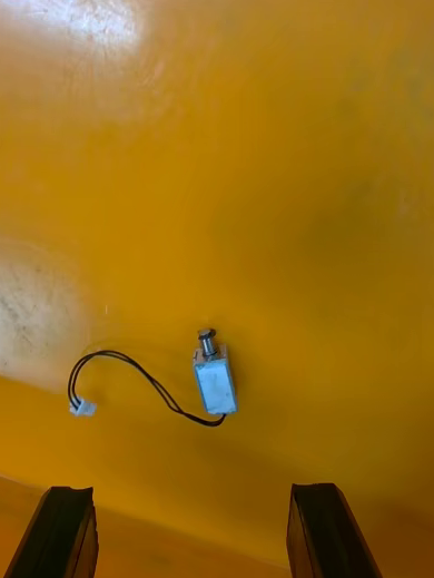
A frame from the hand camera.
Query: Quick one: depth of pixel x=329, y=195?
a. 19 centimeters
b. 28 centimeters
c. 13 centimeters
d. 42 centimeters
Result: c. 13 centimeters
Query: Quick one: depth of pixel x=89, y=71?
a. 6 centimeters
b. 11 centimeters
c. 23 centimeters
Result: b. 11 centimeters
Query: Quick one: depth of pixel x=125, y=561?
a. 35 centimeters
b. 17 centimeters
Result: b. 17 centimeters
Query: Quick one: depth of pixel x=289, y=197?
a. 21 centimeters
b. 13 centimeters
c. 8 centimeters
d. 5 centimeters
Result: b. 13 centimeters
